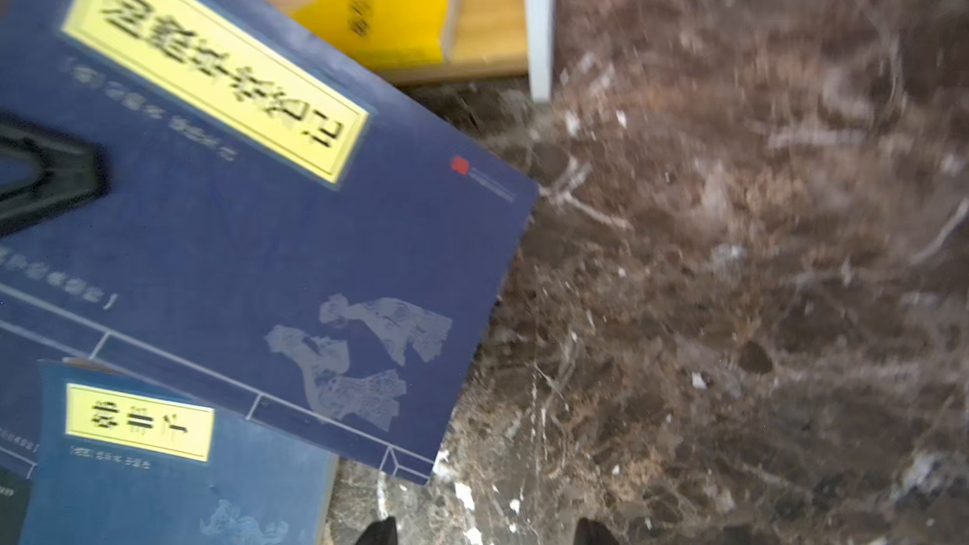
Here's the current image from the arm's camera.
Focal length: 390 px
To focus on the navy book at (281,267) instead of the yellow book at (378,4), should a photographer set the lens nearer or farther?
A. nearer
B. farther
A
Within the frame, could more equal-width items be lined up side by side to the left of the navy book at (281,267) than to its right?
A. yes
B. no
B
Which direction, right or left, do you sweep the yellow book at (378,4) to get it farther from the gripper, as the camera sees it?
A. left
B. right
A
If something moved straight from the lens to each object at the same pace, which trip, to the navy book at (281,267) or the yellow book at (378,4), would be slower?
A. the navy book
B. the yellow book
B
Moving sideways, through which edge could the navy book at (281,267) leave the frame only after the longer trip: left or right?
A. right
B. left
A
